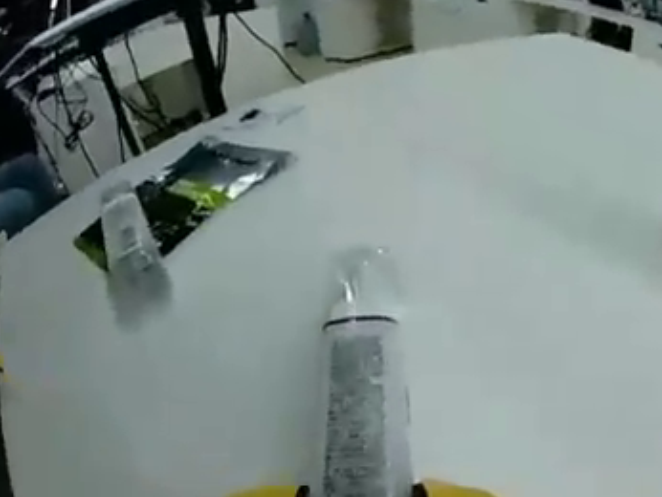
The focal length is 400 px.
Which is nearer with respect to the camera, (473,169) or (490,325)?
(490,325)

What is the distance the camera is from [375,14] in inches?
129.06

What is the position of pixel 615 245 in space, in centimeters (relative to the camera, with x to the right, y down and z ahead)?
(16.1, -0.8, 19.1)

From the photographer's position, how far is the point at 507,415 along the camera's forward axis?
12.9 cm

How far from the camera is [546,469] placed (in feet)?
0.359

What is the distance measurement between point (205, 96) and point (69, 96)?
1.081m

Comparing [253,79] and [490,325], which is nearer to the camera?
[490,325]

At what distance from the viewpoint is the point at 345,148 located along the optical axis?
313 millimetres

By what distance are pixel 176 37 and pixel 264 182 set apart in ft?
5.721

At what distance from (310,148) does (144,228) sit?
15.3cm

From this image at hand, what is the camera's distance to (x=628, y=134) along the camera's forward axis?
0.307m

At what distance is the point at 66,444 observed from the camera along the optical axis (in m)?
0.142

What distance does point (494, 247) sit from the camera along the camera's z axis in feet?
0.660

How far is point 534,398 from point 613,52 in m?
0.902

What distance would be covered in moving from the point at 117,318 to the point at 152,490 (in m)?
0.107

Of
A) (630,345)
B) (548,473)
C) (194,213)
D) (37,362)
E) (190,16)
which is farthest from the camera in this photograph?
(190,16)

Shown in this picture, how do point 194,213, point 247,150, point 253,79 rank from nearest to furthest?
point 194,213, point 247,150, point 253,79

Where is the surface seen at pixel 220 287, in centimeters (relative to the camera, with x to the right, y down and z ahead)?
(-5.8, 1.9, 20.7)

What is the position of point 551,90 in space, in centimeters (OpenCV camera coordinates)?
(25.3, -19.7, 40.3)

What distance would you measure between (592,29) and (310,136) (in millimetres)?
3799

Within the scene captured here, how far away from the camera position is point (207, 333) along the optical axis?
0.183 meters

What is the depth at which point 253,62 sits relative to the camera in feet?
6.022

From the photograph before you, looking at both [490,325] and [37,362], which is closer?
[490,325]
